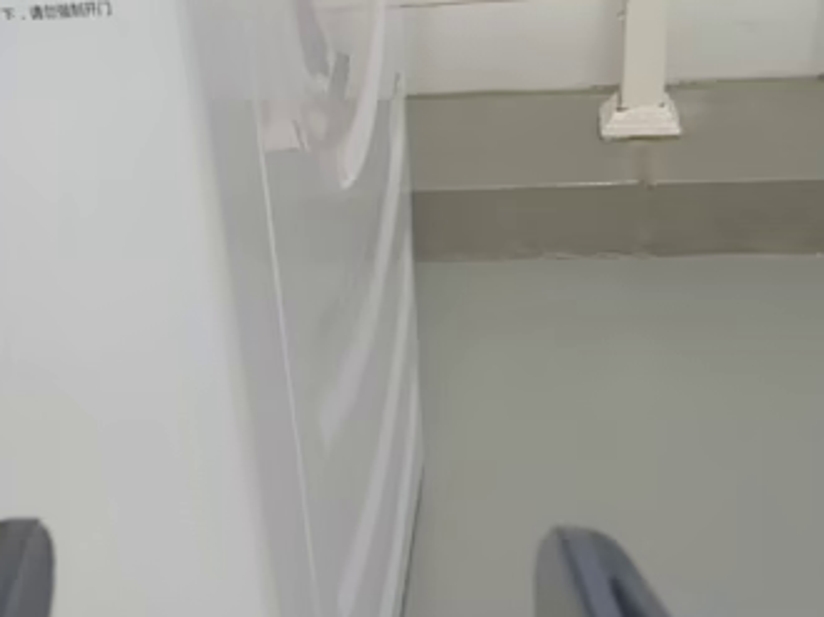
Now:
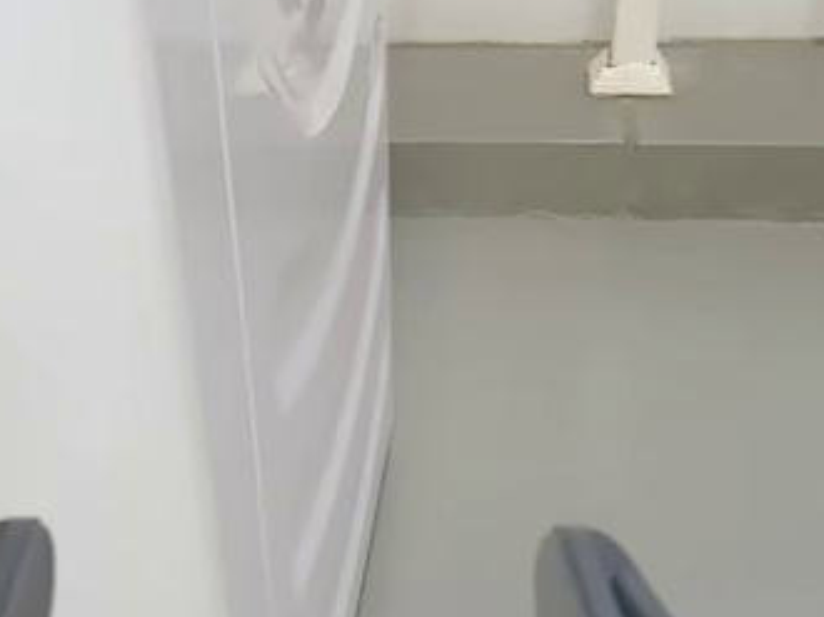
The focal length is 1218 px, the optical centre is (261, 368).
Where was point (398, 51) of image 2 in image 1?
[414, 103]
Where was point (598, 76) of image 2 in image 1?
[608, 119]
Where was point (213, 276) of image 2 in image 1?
[262, 322]
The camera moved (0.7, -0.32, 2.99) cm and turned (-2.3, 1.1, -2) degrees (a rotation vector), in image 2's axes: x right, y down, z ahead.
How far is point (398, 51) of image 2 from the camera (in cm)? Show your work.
Same point in image 1: (414, 103)
Lens distortion: small
Corrected for the turn = (414, 103) rotated by (2.3, -1.1, 2) degrees = (402, 57)
Shift in y = 57 - 51 = 6 px, too small to triangulate
Depth by eye ≈ 118.1 cm
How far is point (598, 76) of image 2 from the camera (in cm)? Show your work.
Same point in image 1: (608, 119)
Lens distortion: small
Corrected for the turn = (608, 119) rotated by (2.3, -1.1, 2) degrees = (595, 81)
Shift in y = 81 - 76 = 5 px, too small to triangulate
Depth by eye ≈ 107.1 cm
